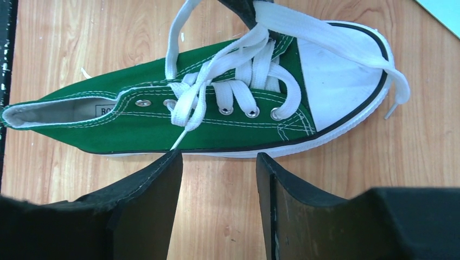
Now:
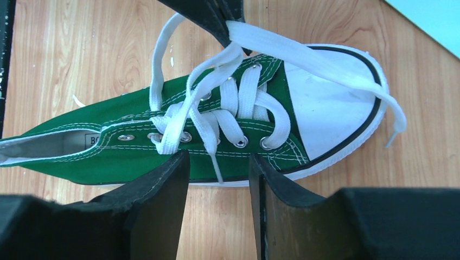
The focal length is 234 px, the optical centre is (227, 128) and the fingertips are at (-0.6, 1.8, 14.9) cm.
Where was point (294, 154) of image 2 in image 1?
[302, 125]
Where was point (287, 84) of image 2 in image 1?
[299, 57]
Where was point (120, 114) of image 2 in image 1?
[136, 82]
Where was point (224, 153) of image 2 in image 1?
[235, 123]
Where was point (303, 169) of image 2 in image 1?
[310, 140]
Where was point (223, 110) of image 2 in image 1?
[237, 81]
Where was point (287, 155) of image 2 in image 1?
[296, 125]
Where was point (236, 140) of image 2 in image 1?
[248, 110]
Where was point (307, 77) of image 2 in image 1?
[318, 51]
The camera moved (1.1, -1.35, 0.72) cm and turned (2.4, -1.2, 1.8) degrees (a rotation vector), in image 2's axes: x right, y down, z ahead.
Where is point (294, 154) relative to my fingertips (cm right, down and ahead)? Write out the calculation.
Same point in image 1: (302, 125)
Lens distortion: small
Corrected for the turn = (302, 125) rotated by (-2.4, 1.2, -1.8) degrees = (307, 132)
Parallax in y = 132 - 154 = -22 px
Pixels from centre = 132 - 128 = 4 px
Depth = (focal length * move down - pixels from centre * move ahead) / parallax = (234 * (-1.35) - 4 * 0.72) / (-22) = (-315.9 - 2.88) / (-22) = -318.78 / (-22) = 14.5 cm
Right of the camera = (x - centre x) * depth / focal length = (294 - 227) * 14.5 / 234 = 4.2 cm
Down from the camera = (y - centre y) * depth / focal length = (154 - 128) * 14.5 / 234 = 1.6 cm
Offset = (right, down, depth) - fingertips = (4.2, 1.6, 14.5) - (-0.6, 1.8, 14.9) = (4.8, -0.2, -0.4) cm
Is that point where the fingertips would close? maybe
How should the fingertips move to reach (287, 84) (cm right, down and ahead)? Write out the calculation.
Same point in image 1: (299, 57)
Lens distortion: small
Corrected for the turn = (299, 57) rotated by (-2.4, 1.2, -1.8) degrees = (301, 65)
Parallax in y = 65 - 84 = -19 px
Pixels from centre = 65 - 128 = -63 px
Depth = (focal length * move down - pixels from centre * move ahead) / parallax = (234 * (-1.35) - (-63) * 0.72) / (-19) = (-315.9 - (-45.36)) / (-19) = -270.54 / (-19) = 14.2 cm
Right of the camera = (x - centre x) * depth / focal length = (287 - 227) * 14.2 / 234 = 3.6 cm
Down from the camera = (y - centre y) * depth / focal length = (84 - 128) * 14.2 / 234 = -2.7 cm
Offset = (right, down, depth) - fingertips = (3.6, -2.7, 14.2) - (-0.6, 1.8, 14.9) = (4.2, -4.5, -0.7) cm
Is that point where the fingertips would close? no
